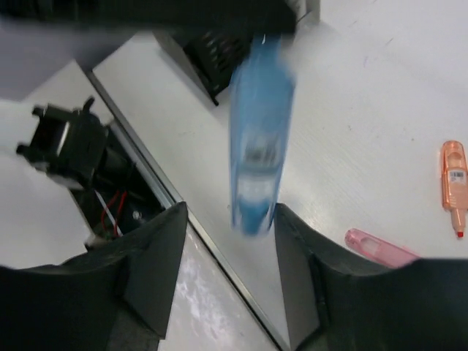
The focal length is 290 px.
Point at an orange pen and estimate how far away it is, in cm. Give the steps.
Pixel: (454, 161)
Edges: (453, 141), (456, 233)
Apparent span = √((456 − 453)² + (233 − 141)²) = 92 px
True span ≈ 10.8 cm
Depth = focal length × true span ÷ apparent span = 290 × 10.8 ÷ 92 = 34.0 cm
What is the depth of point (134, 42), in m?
0.556
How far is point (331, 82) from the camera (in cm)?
41.8
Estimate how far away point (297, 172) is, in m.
0.383
